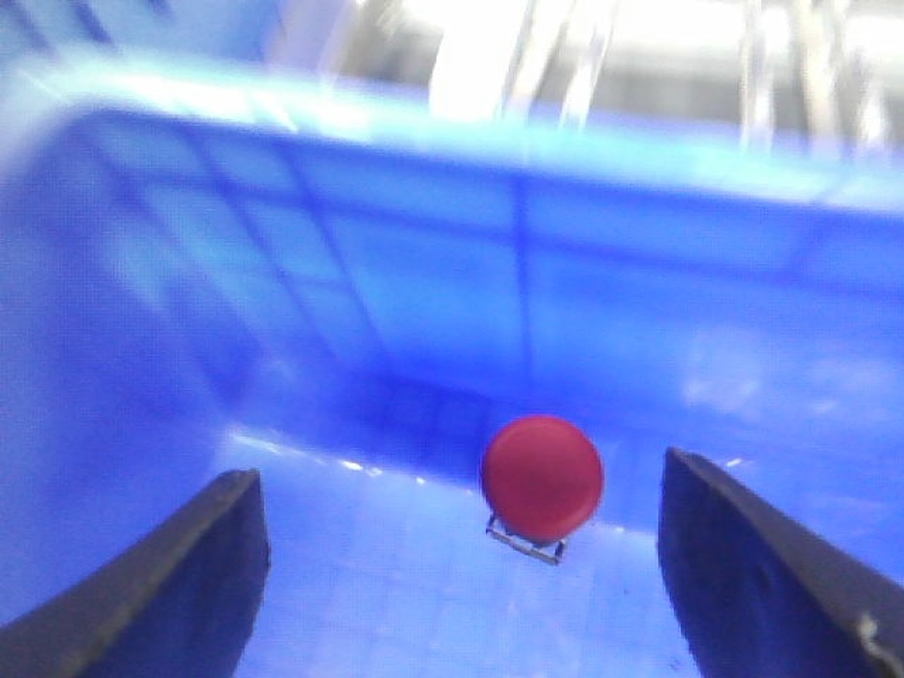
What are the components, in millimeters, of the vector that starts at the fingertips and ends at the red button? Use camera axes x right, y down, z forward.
(27, 16, 106)

